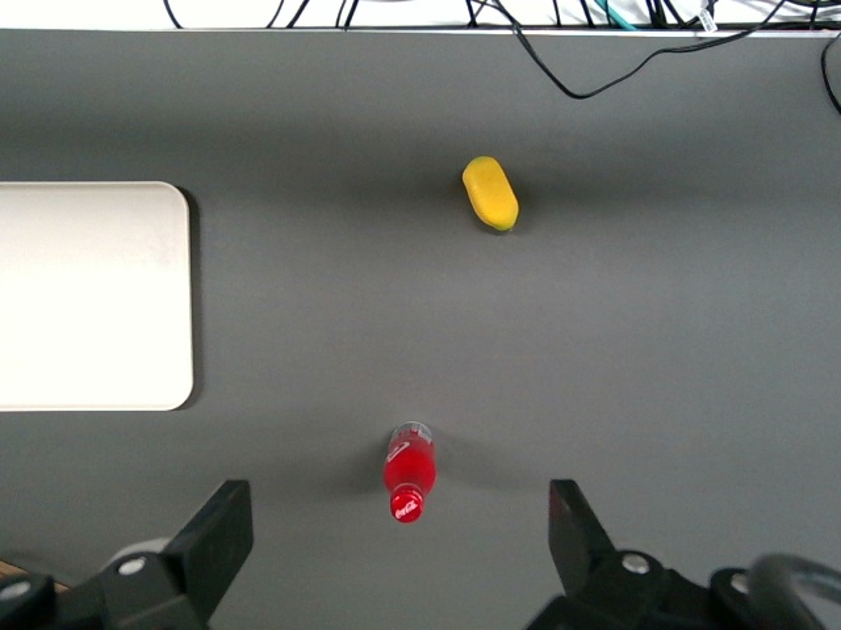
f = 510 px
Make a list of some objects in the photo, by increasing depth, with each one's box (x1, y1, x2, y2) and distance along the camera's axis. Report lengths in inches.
red soda bottle: [384, 421, 436, 524]; 18.7 in
yellow toy fruit: [463, 156, 519, 231]; 21.5 in
white tray: [0, 182, 193, 411]; 23.3 in

